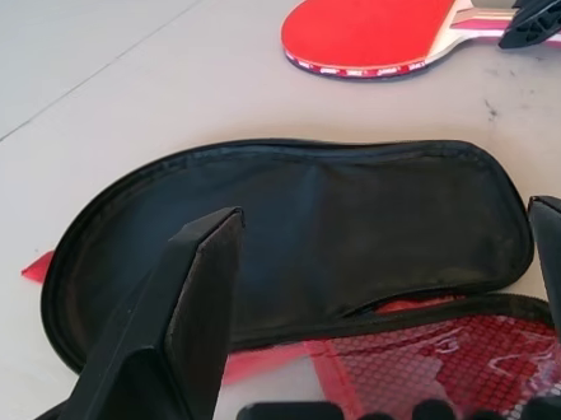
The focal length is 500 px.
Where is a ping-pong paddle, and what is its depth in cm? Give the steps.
Position in the image: (378, 26)
Edge pixels: (281, 39), (512, 10)
Size in the image = sqrt((512 - 281)^2 + (39 - 10)^2) = 233 px
True size: about 19.3 cm
Distance = focal length * true size / size in the image = 500 * 19.3 / 233 = 41.4 cm
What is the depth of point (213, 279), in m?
0.100
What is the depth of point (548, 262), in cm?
11.3
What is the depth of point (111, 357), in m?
0.076
